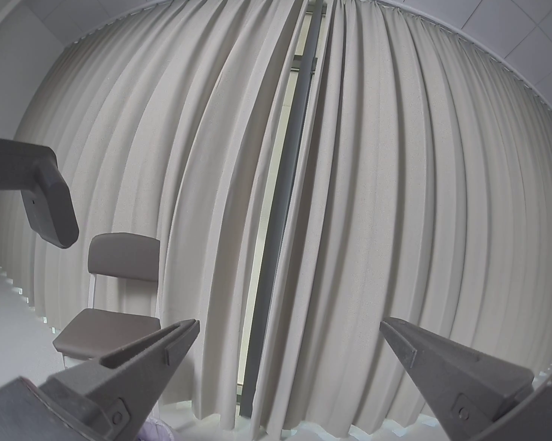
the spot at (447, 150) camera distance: 0.704 m
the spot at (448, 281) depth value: 0.631 m
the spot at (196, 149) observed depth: 0.779 m
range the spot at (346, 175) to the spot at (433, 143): 0.514 m
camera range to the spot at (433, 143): 0.732 m
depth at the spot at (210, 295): 0.681 m
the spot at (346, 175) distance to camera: 0.735 m
